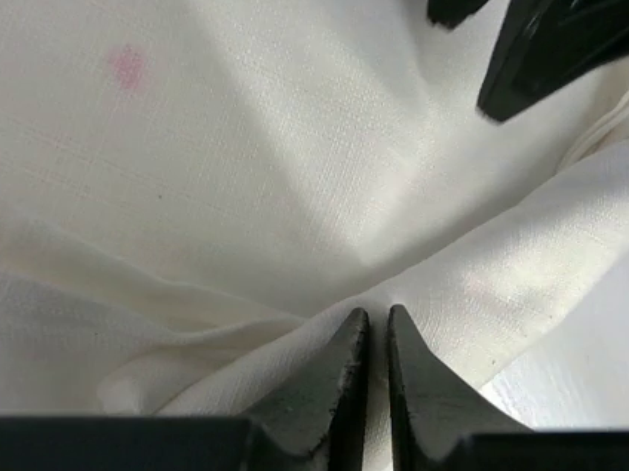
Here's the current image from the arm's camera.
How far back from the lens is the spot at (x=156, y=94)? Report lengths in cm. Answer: Around 13.7cm.
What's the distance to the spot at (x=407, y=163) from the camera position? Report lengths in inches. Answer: The depth is 6.9in.
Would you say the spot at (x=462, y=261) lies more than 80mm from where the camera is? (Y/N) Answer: Y
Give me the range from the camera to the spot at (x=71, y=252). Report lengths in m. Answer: Roughly 0.128m from the viewpoint.
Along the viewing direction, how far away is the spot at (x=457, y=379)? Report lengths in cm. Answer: It's 9.3cm away.
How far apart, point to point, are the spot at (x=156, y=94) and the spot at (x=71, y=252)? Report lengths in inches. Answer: roughly 1.6in
